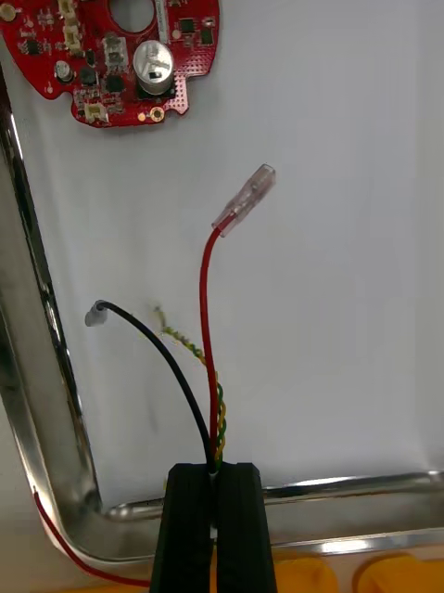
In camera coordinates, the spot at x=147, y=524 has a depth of 21.3 centimetres.
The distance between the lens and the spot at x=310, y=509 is 21.0 centimetres.
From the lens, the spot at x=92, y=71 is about 15.3 centimetres away.
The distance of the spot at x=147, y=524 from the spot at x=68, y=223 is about 17.7 centimetres.
